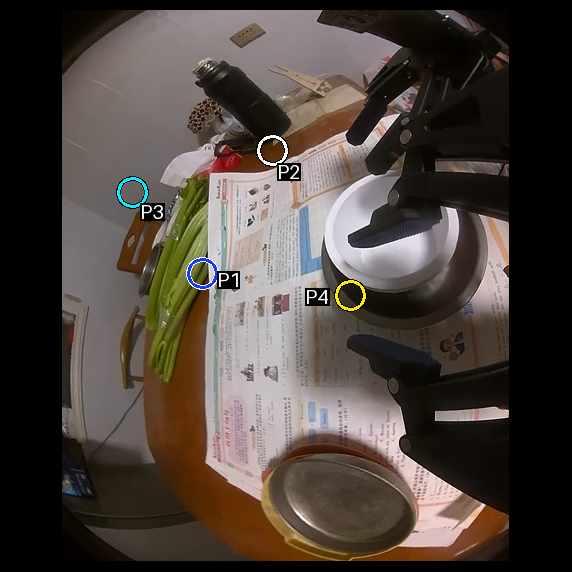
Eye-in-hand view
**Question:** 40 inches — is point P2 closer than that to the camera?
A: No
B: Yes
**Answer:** B

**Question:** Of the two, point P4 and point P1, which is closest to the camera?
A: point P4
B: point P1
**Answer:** A

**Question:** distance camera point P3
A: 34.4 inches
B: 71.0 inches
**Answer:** A

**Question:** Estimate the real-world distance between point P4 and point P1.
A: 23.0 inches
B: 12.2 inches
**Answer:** B

